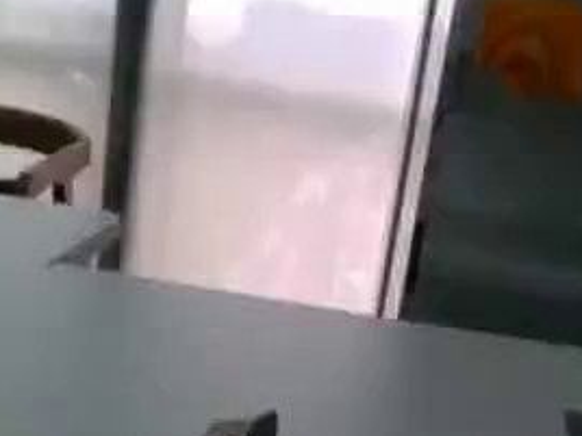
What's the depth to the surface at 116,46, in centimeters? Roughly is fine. around 179 cm
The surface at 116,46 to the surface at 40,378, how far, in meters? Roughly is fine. around 1.45 m
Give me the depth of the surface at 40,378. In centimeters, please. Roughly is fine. around 45 cm
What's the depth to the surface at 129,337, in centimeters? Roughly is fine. around 53 cm
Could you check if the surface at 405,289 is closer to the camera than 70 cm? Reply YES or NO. NO
